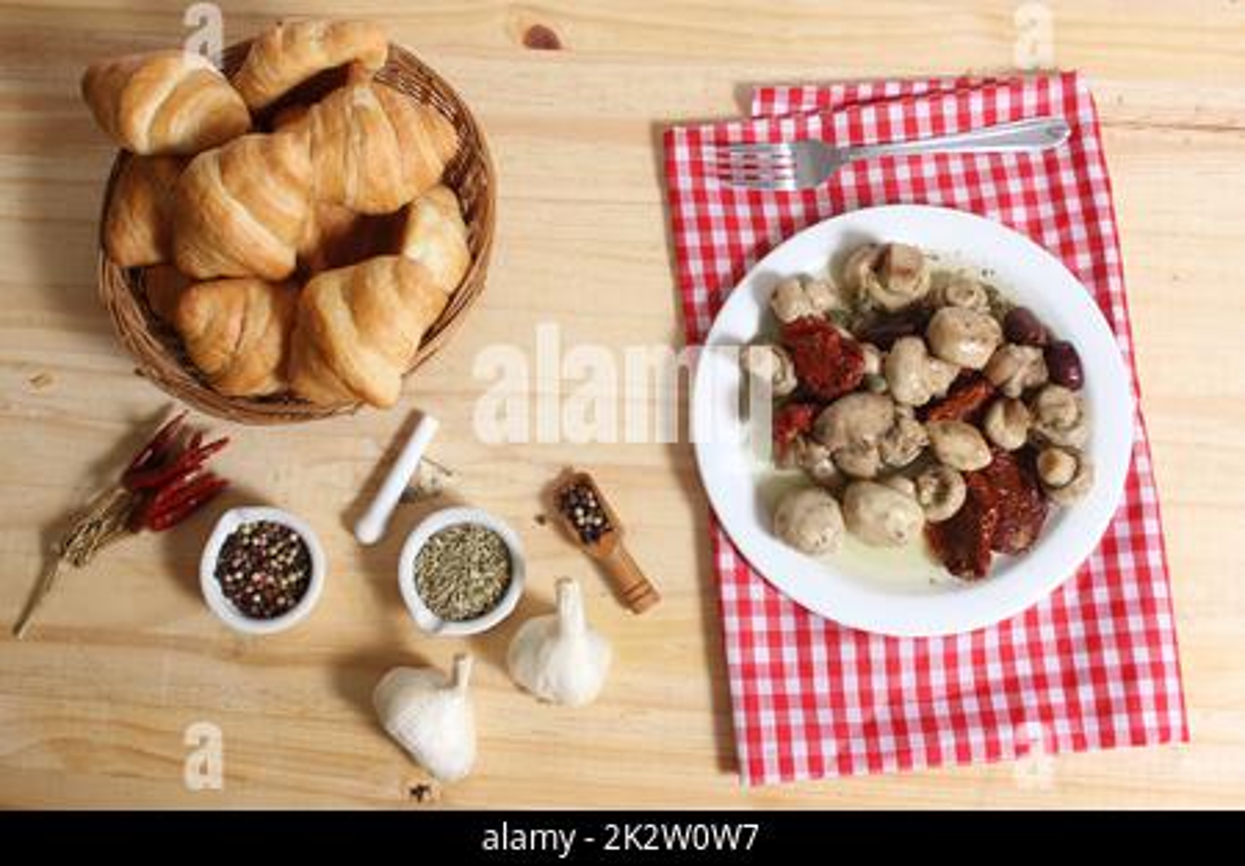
Q: Is the breadth of the croissant located at (374,148) smaller than 2.8 cm?
A: Yes
B: No
A: B
Q: Tell me the actual length of the wooden scoop.
A: 8 cm
B: 2 cm
C: 4 cm
A: A
Q: What's the overall length of the metal fork?
A: 42 cm
B: 20 cm
C: 4 cm
D: 9 cm
A: B
Q: camera to the wicker basket distance pls
A: 97 cm
B: 166 cm
A: A
Q: Would the white plate located at (908,571) make it through a 30 cm-wide passage?
A: Yes
B: No
A: A
